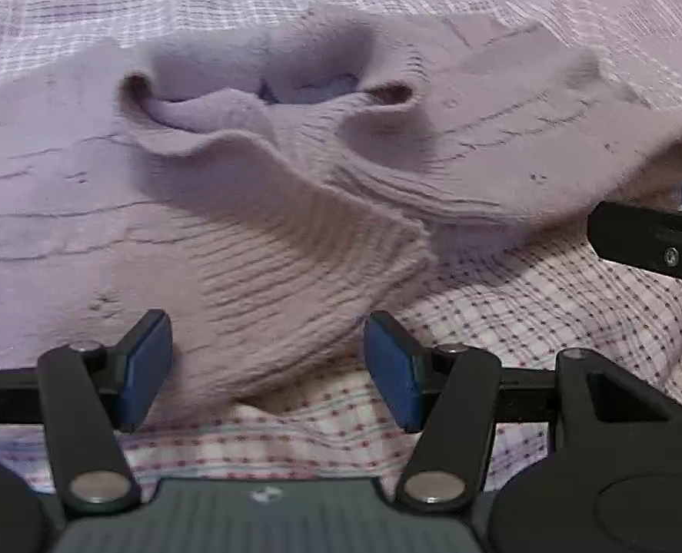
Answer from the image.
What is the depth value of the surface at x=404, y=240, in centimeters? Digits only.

18.1

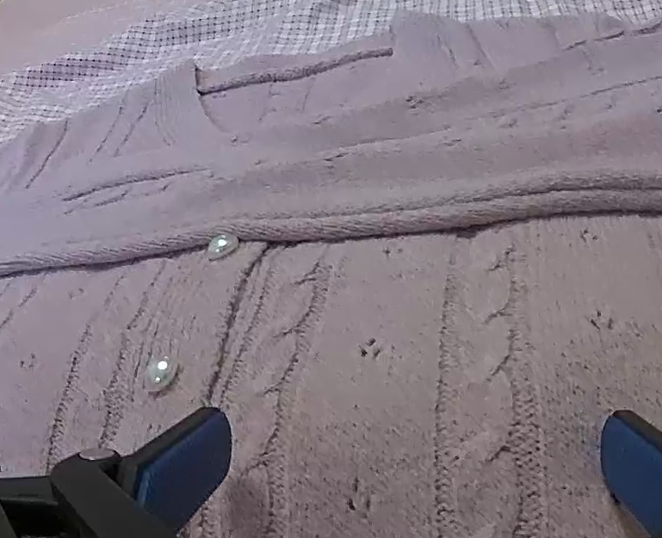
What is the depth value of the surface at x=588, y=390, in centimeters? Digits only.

16.5

